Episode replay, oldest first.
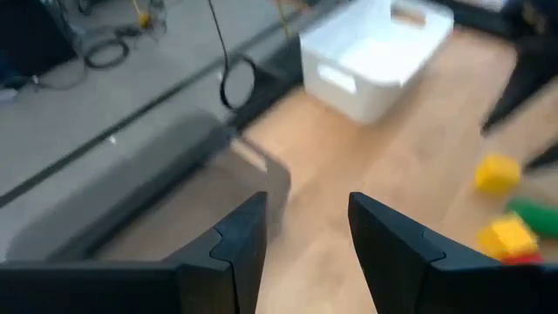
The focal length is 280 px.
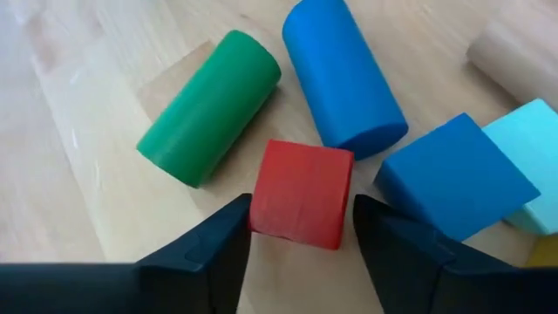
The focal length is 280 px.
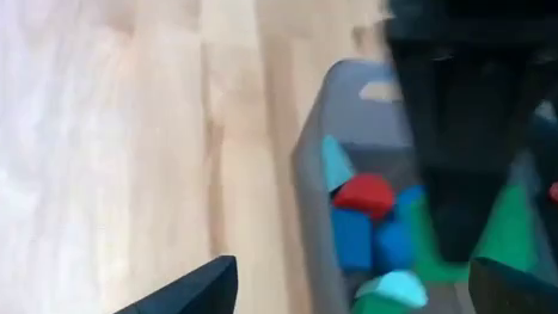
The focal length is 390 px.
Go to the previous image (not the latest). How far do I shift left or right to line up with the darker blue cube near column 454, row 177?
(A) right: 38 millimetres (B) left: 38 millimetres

(A) right: 38 millimetres

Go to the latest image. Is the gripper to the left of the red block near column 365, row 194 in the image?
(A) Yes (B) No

(A) Yes

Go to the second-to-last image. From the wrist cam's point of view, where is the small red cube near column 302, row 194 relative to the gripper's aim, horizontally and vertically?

left: 4 millimetres; up: 17 millimetres

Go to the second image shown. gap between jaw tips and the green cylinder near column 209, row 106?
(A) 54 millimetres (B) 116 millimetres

(A) 54 millimetres

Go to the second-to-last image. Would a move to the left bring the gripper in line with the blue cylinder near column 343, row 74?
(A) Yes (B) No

(B) No

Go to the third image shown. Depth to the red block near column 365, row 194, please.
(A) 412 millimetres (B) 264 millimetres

(B) 264 millimetres

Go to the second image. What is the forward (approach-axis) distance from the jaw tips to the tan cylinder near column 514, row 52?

7 millimetres

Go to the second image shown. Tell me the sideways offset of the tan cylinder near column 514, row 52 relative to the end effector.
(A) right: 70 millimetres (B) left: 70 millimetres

(A) right: 70 millimetres

